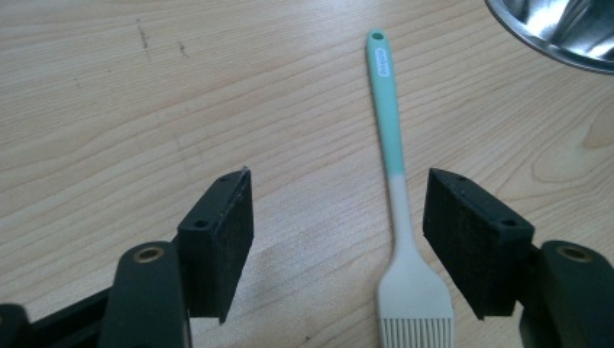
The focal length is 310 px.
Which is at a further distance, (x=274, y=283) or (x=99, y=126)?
(x=99, y=126)

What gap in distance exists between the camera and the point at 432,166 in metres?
0.167

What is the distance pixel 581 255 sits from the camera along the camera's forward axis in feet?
0.205

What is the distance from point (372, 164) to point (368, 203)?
2.2 centimetres

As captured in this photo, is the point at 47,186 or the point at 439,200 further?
the point at 47,186

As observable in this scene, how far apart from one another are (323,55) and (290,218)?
11.0 centimetres

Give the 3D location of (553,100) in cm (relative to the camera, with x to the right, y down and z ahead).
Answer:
(15.3, -4.5, 19.2)

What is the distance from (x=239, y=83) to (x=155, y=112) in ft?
0.164

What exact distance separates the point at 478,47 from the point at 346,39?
9.0 centimetres

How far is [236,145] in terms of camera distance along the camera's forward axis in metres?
0.167

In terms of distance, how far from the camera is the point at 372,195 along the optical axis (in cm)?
15.8

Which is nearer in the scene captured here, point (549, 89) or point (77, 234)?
point (77, 234)

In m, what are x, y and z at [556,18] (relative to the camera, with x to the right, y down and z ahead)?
(0.175, -0.108, 0.217)

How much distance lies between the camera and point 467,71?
20.0 cm

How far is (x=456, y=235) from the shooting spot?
0.083 m

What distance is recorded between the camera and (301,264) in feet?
0.464

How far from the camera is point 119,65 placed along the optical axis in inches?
7.40

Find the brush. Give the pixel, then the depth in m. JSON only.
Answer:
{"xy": [394, 166], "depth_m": 0.160}
